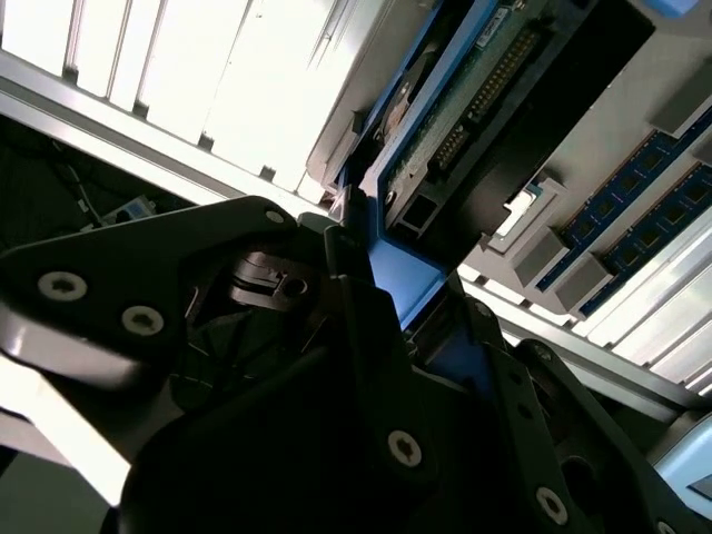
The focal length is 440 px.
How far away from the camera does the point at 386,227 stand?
121 mm

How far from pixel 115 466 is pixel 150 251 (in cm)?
3.6

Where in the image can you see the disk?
[467,99]

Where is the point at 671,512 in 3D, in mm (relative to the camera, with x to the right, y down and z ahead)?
(60, 47, 83)

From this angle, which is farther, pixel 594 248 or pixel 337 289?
pixel 594 248

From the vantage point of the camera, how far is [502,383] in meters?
0.091

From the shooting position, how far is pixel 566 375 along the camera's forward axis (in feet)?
0.374

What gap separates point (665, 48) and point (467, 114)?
0.613ft

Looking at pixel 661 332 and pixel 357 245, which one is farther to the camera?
pixel 661 332

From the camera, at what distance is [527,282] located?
271 mm

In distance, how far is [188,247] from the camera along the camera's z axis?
0.085 meters

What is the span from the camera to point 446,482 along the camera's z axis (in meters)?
0.071

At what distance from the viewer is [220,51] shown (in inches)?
9.21

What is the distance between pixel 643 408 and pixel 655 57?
28.0cm

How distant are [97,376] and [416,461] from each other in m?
0.048

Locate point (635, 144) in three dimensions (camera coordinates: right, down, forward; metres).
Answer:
(0.158, -0.068, 0.245)

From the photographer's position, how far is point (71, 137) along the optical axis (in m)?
0.258

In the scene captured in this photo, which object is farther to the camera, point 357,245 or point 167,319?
point 357,245
